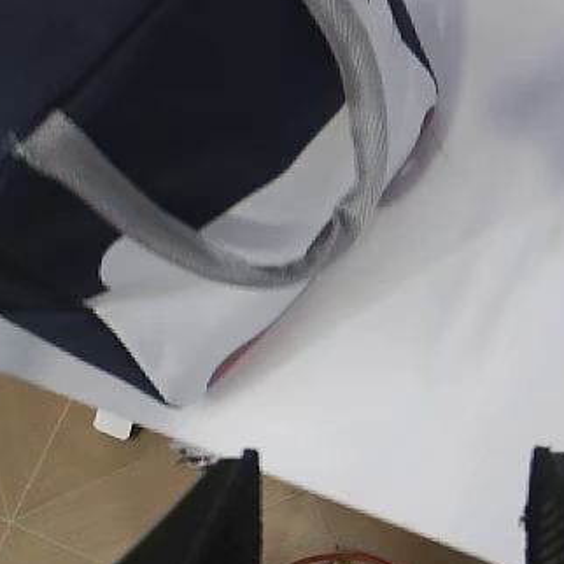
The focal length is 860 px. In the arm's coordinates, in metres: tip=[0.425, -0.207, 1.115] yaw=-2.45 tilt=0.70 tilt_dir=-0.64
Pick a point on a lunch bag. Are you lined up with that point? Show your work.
Lunch bag: at (163, 102)
Spot straight below the gripper: (502, 542)
Error right in the picture ~ -0.103 m
Error up in the picture ~ 0.148 m
Picture right, in the arm's axes = (cos(yaw), sin(yaw)) = (cos(-2.45), sin(-2.45)) = (-0.770, -0.638)
Picture up, in the arm's axes = (-sin(yaw), cos(yaw)) = (0.638, -0.770)
Move = error right * picture right + error up * picture up = -0.103 * (-0.770, -0.638) + 0.148 * (0.638, -0.770) = (0.174, -0.048) m
Goal = tip + move = (0.425, -0.207) + (0.174, -0.048) = (0.599, -0.255) m
Length of the move = sqrt(0.174**2 + (-0.048)**2) = 0.180 m
Lined up (within 0.02 m)? 0.180 >= 0.02, so no
